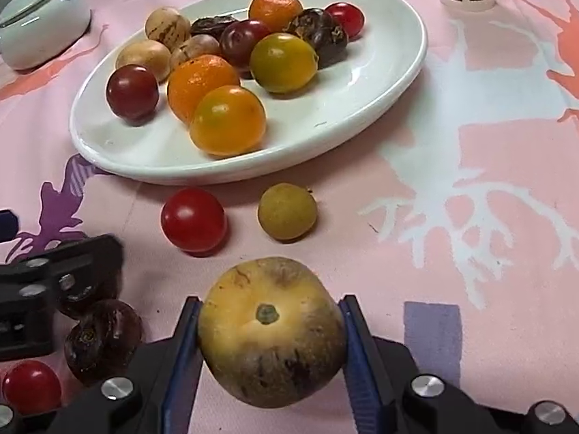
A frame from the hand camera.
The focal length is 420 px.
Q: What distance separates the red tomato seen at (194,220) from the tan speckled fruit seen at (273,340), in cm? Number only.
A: 11
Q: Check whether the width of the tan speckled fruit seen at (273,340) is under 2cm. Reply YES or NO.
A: NO.
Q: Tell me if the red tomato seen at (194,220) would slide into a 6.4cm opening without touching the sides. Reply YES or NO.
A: YES.
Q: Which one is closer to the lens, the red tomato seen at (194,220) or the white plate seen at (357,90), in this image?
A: red tomato
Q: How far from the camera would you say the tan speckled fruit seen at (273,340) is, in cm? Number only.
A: 10
